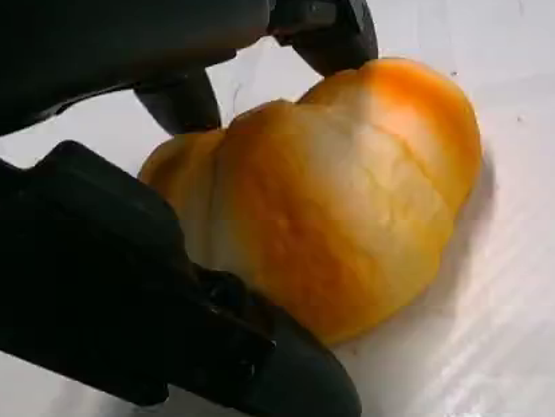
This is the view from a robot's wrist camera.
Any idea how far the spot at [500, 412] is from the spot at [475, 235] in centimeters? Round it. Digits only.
5
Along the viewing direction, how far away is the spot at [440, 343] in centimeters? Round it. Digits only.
13
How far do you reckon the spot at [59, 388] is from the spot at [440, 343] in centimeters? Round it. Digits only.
12
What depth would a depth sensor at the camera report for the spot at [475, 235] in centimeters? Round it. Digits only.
15
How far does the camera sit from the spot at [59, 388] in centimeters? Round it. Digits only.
17
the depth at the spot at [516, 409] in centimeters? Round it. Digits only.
12
